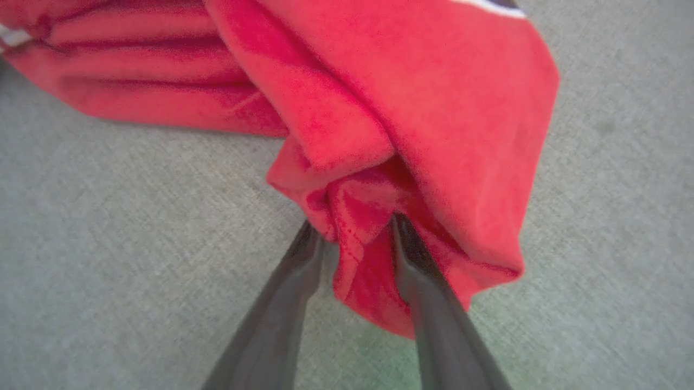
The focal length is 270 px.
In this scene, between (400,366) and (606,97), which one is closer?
(400,366)

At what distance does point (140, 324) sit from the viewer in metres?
0.088

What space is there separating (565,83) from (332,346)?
0.140m

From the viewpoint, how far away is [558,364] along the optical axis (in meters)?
0.088

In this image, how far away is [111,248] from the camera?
9.1 cm

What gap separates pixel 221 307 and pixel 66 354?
0.058m

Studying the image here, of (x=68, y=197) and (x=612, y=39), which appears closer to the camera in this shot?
(x=68, y=197)

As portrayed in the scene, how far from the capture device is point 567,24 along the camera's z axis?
0.388 ft

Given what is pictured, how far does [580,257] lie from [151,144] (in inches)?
6.40

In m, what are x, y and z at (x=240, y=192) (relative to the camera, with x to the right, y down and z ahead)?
(-0.038, -0.001, 0.095)

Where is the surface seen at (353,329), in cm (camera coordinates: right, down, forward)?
(0.2, 4.6, 9.1)

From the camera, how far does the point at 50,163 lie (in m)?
0.096

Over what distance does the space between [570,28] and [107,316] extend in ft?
0.725

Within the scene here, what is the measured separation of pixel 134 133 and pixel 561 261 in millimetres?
164

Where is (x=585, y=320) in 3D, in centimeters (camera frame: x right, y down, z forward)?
(8.4, 4.5, 9.1)

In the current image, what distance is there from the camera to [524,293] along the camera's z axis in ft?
0.301

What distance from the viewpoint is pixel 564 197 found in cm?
9.9

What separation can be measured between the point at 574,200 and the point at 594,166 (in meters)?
0.018

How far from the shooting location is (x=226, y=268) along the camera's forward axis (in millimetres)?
90

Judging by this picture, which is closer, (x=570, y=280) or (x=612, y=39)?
(x=570, y=280)

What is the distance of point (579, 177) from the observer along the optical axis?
101 millimetres
